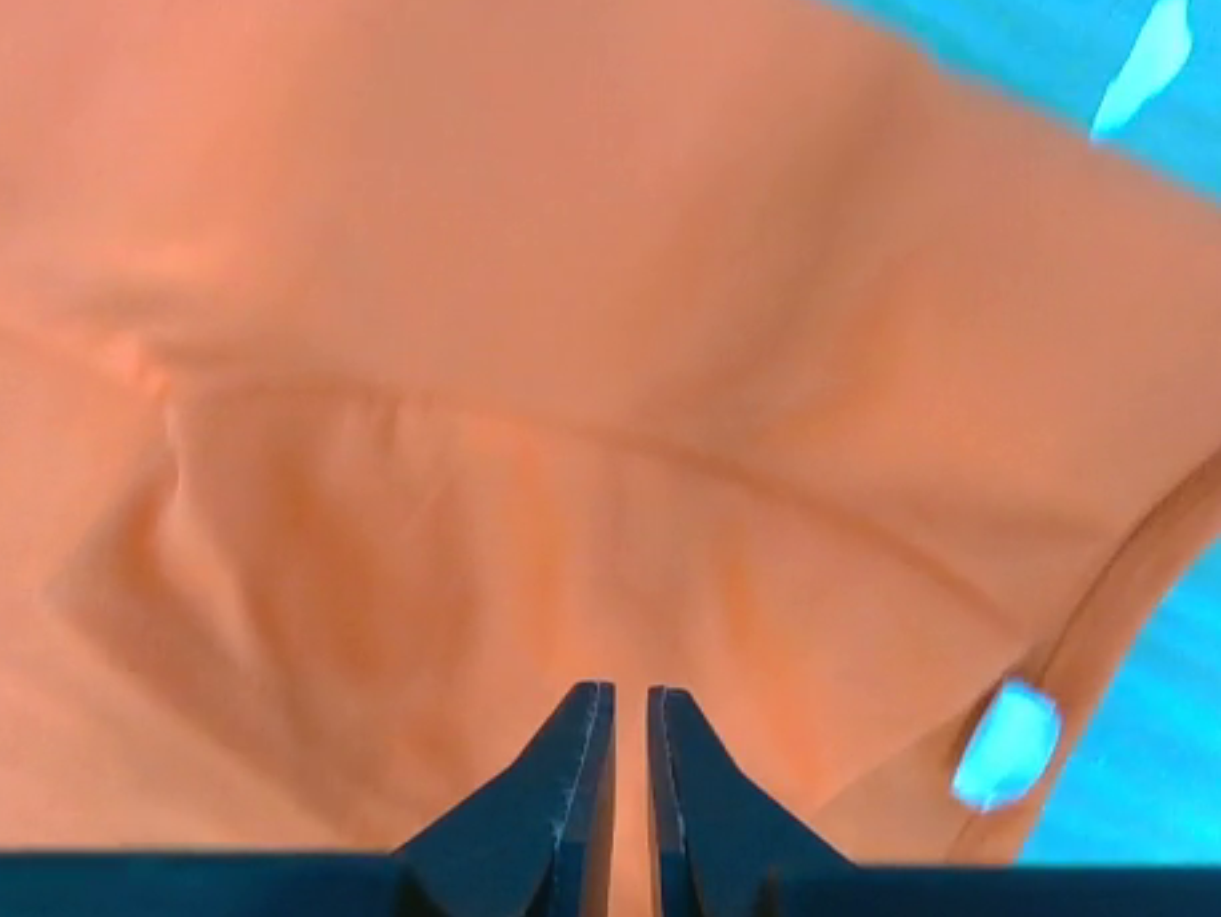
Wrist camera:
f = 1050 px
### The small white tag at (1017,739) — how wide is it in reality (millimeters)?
About 17 millimeters across.

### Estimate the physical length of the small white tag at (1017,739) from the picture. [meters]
0.029 meters.

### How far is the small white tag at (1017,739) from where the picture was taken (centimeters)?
Somewhere near 22.4 centimeters.

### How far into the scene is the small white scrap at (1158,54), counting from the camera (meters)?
Its depth is about 0.200 meters.

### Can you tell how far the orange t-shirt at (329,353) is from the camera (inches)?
8.5 inches.

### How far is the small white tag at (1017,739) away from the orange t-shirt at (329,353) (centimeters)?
Estimated: 16.7 centimeters.

